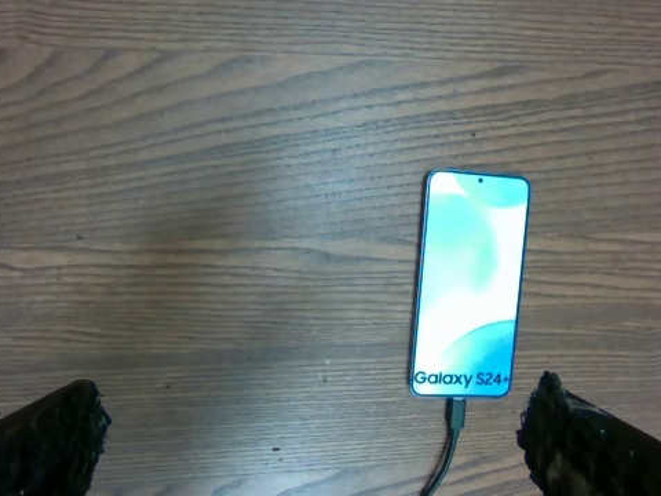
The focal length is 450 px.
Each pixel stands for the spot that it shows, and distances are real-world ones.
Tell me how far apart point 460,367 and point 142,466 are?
8.92 inches

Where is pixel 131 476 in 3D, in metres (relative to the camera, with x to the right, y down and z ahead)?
(-0.133, 0.152, 0.293)

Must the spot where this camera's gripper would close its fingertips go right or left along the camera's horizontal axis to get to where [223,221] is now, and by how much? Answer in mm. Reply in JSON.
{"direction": "left", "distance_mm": 67}

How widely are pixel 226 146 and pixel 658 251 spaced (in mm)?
330

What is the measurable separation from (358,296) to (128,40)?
8.68 inches

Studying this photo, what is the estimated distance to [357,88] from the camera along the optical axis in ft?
0.979

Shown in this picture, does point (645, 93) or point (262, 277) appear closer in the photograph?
point (262, 277)

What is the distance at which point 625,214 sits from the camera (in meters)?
0.336

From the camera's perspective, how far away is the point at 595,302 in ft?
1.108

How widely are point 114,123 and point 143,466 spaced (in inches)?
8.85

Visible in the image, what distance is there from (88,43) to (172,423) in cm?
24.8

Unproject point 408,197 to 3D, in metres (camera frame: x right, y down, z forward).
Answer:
(0.053, -0.035, 0.309)

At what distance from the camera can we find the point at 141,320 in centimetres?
28.7

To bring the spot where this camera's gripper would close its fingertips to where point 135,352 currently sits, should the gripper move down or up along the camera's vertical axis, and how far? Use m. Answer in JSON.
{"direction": "down", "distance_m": 0.034}

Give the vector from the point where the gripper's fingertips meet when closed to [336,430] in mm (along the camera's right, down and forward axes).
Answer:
(7, 94, 218)

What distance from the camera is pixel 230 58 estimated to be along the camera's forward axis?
0.284 meters

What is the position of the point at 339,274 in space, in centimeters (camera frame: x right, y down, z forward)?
(0.6, 1.8, 30.5)

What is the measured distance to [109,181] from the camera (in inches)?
10.95

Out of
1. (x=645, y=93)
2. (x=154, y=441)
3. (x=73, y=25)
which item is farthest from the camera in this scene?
(x=645, y=93)

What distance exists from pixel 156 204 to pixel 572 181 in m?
0.291

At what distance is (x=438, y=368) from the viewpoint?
314 millimetres

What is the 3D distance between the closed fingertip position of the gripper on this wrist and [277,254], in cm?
20.7

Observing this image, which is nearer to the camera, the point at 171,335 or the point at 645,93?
the point at 171,335

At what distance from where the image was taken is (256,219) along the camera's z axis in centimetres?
29.4

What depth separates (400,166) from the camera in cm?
30.6

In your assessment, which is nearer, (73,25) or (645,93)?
(73,25)

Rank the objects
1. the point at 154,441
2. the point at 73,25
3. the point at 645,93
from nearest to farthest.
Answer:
the point at 73,25
the point at 154,441
the point at 645,93
